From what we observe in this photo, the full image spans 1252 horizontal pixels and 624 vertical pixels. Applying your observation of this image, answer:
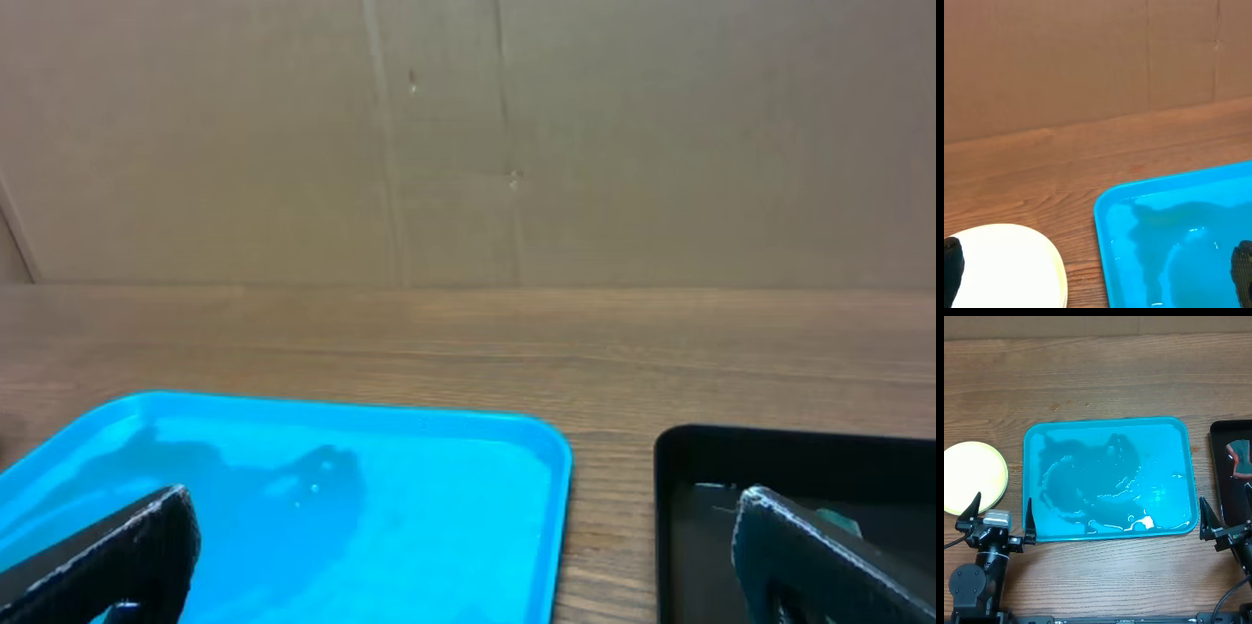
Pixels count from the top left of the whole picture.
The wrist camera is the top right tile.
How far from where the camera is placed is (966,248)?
0.30m

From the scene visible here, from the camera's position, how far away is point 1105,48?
55.7 cm

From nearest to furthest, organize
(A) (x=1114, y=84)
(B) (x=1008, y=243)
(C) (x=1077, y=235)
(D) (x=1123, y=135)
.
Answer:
(B) (x=1008, y=243), (C) (x=1077, y=235), (D) (x=1123, y=135), (A) (x=1114, y=84)

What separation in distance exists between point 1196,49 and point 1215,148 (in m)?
0.24

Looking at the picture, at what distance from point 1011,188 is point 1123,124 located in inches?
10.45

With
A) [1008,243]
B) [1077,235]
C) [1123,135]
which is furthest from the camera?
[1123,135]

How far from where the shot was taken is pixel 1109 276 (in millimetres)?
266

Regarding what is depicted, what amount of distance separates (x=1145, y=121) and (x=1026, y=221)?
1.077 ft

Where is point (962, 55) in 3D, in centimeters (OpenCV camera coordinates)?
(-26.3, -19.0, 53.8)

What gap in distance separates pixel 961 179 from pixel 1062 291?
1.021 ft

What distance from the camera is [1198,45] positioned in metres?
0.57

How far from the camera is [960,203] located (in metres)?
0.41

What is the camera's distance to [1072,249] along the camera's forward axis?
12.25 inches

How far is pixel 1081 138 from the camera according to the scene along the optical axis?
1.784 feet

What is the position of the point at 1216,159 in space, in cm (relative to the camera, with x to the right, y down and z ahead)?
(18.1, 0.9, 42.4)

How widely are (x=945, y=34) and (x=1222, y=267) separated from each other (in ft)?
1.90

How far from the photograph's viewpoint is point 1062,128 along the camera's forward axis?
600mm

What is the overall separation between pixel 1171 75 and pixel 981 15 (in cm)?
39.2

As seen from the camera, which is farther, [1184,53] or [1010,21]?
[1184,53]

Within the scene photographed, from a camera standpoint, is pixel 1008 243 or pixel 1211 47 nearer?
pixel 1008 243

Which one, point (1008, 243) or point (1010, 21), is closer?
point (1008, 243)

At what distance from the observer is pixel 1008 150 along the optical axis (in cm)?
54.0

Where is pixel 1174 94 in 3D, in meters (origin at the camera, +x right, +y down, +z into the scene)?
(0.169, -0.131, 0.617)
